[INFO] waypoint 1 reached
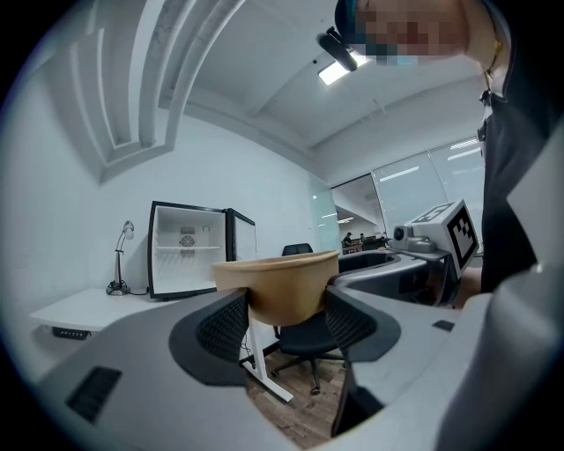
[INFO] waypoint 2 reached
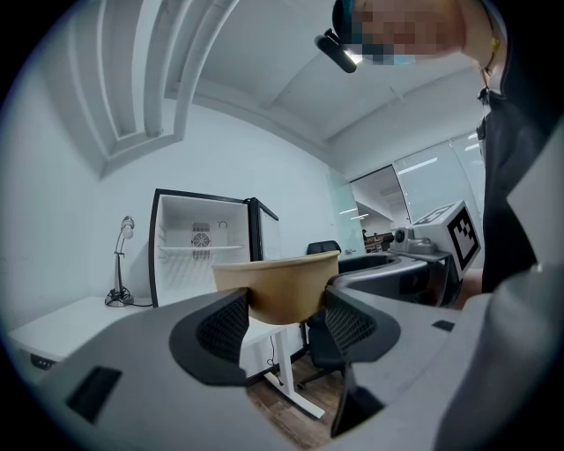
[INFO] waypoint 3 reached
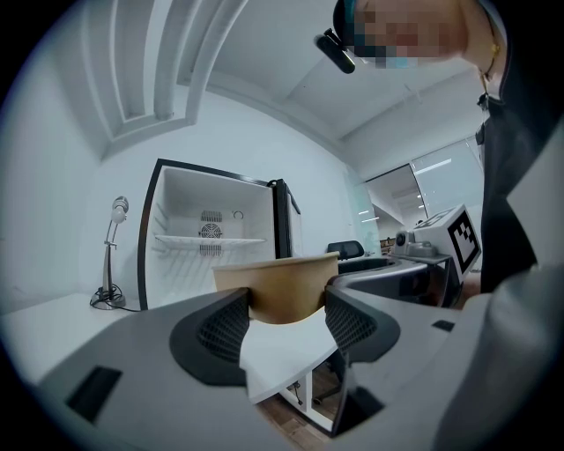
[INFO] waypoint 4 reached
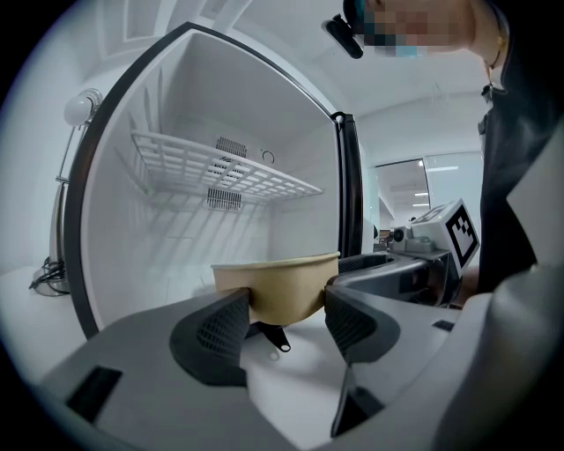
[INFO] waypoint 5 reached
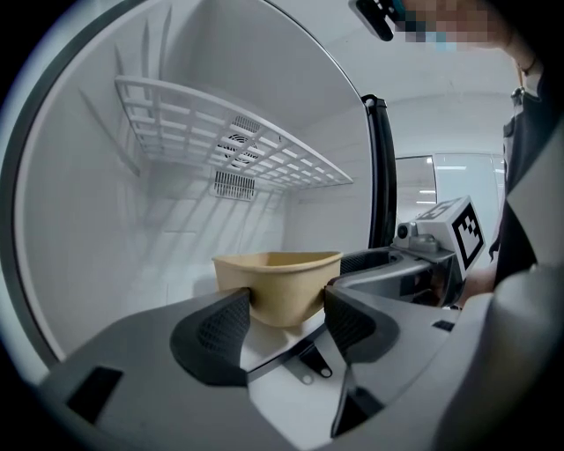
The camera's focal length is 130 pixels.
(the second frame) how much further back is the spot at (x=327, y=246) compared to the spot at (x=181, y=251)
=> Estimated 0.783 m.
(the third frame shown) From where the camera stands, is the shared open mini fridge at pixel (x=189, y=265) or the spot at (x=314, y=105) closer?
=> The closer one is the shared open mini fridge at pixel (x=189, y=265).
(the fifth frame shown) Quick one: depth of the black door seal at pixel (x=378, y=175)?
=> Estimated at 0.232 m.
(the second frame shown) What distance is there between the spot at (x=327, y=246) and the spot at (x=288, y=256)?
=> Roughly 0.455 m in a straight line.
